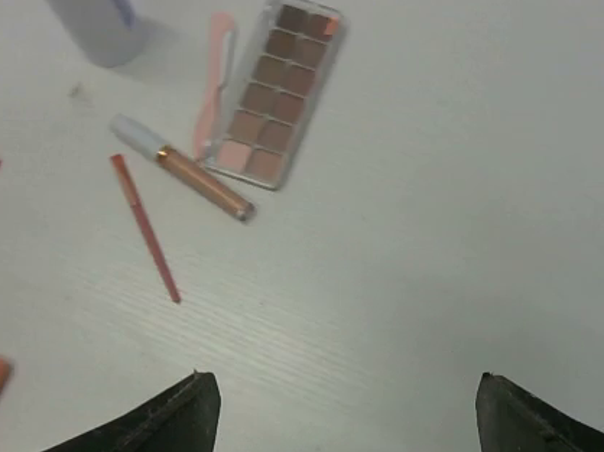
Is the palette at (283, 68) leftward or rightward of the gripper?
From what I can see, left.
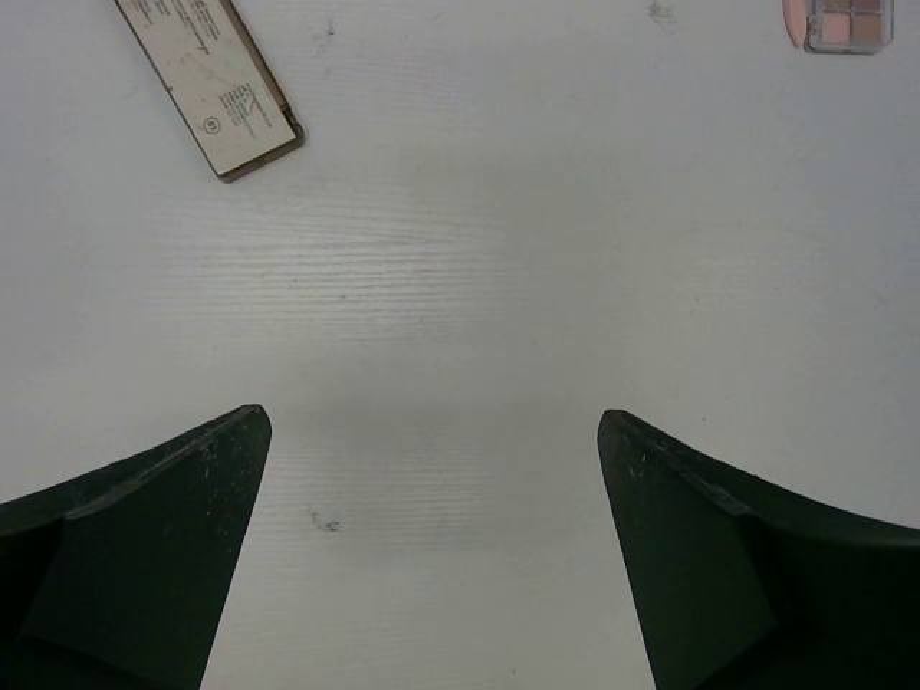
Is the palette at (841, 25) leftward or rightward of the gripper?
From what I can see, right.
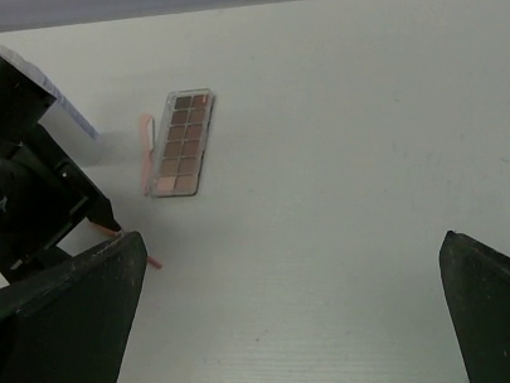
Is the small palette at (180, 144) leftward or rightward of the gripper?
From what I can see, left.
